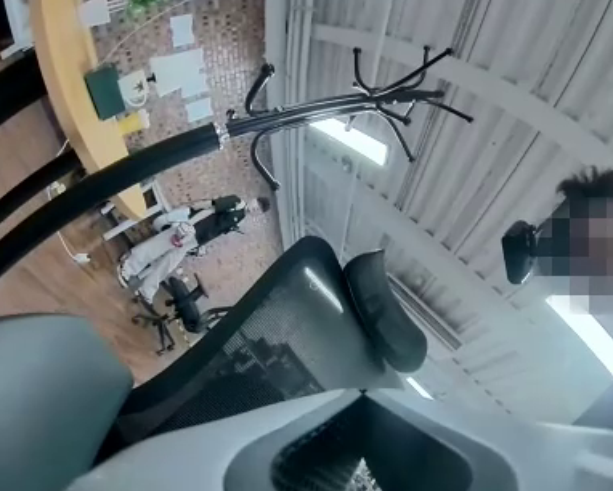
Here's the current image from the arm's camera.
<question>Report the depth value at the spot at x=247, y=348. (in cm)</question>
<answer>roughly 36.0 cm</answer>
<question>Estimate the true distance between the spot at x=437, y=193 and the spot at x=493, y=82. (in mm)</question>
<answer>roughly 1113 mm</answer>
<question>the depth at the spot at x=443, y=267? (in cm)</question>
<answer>roughly 223.0 cm</answer>
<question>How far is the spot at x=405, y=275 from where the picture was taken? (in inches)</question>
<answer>roughly 115.7 in</answer>
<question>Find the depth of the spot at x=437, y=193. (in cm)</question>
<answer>roughly 208.3 cm</answer>
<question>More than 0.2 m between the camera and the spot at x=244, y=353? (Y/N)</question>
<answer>Y</answer>
